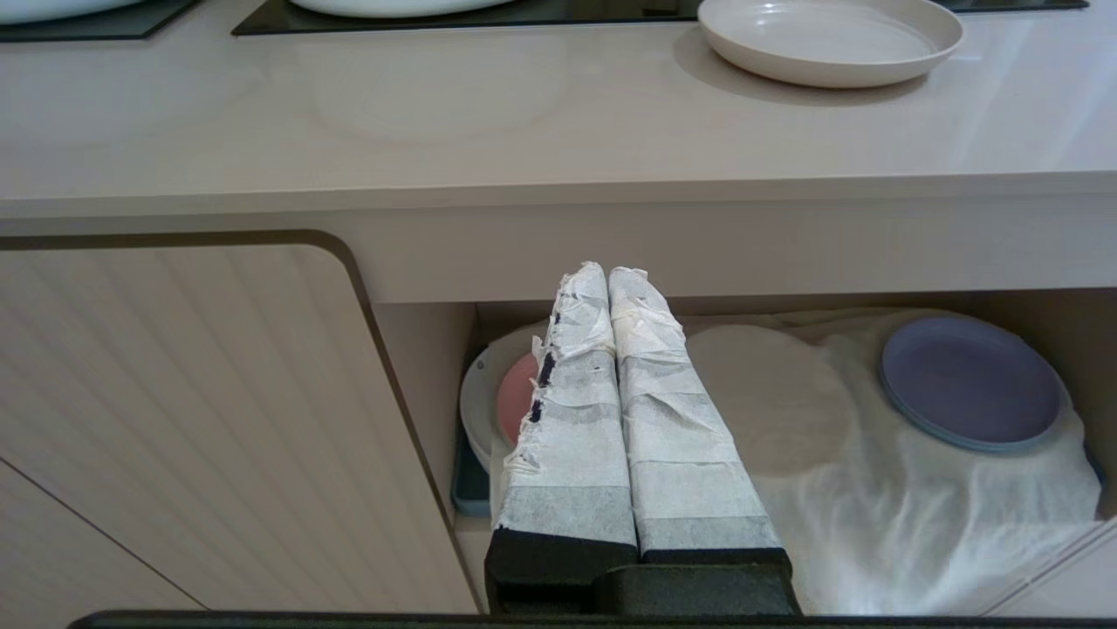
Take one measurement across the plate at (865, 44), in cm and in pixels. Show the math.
True span ~ 18.6 cm
Opposite edges: (709, 44), (959, 44)
Apparent span = 959 - 709 = 250 px
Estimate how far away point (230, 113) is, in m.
0.420
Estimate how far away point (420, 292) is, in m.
0.408
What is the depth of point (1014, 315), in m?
0.803
